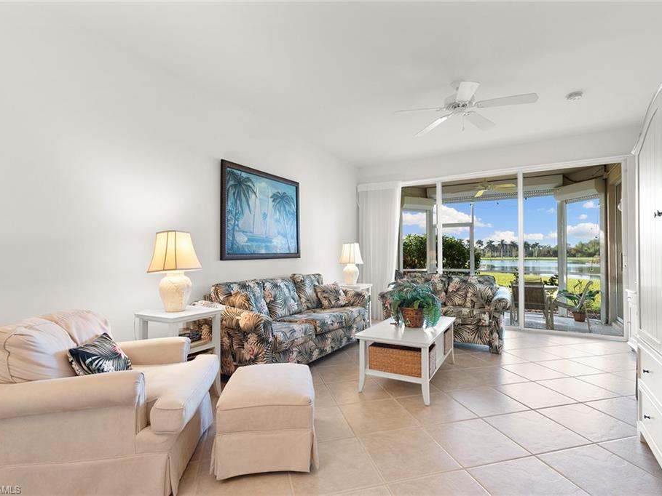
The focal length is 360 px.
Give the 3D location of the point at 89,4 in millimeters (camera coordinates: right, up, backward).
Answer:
(-1522, 1538, -2313)

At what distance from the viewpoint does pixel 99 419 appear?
1606 millimetres

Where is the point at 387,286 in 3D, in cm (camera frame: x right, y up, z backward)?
(97, -65, -610)

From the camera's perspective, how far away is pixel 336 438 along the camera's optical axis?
217 centimetres

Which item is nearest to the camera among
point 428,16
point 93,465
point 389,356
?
point 93,465

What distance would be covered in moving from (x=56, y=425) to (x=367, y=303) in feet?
11.2

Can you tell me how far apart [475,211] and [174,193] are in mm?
4350

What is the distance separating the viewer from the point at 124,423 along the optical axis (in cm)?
162

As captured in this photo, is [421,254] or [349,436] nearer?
[349,436]

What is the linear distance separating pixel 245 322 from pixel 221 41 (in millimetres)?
2144

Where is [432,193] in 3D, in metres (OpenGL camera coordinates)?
(1.71, 0.92, -5.95)

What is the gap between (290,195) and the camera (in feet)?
15.2

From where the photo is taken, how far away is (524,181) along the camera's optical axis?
5.21 m

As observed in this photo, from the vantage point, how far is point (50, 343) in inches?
69.5

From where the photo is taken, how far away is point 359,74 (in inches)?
123

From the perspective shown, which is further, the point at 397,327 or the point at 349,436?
the point at 397,327

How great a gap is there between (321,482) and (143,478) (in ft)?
2.66

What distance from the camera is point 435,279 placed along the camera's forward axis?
475 centimetres

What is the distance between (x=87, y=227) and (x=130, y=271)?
45 centimetres

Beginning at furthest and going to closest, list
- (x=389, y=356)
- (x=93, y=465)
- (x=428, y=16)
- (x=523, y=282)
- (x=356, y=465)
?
(x=523, y=282)
(x=389, y=356)
(x=428, y=16)
(x=356, y=465)
(x=93, y=465)

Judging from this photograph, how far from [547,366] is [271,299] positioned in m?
2.84

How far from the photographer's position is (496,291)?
13.6 feet

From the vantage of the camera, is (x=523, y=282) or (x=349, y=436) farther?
(x=523, y=282)
